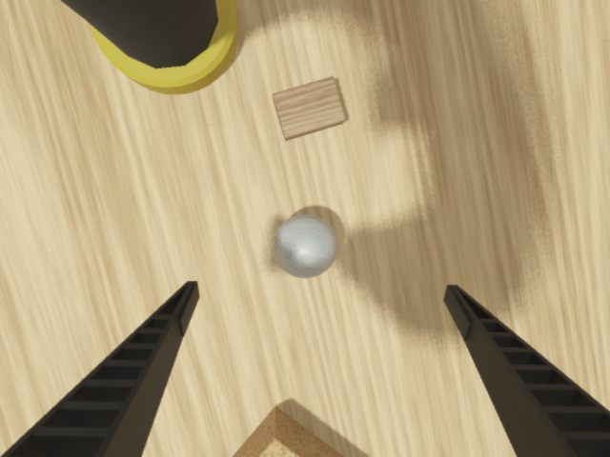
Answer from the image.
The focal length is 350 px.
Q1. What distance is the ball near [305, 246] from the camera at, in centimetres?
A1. 21.3 centimetres.

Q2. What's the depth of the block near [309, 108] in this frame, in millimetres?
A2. 232 millimetres.

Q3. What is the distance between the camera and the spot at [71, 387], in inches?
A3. 10.0 inches.

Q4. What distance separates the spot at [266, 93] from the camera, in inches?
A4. 9.6 inches.

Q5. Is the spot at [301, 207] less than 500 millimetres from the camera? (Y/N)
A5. Y.

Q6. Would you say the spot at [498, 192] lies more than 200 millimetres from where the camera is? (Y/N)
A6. Y.

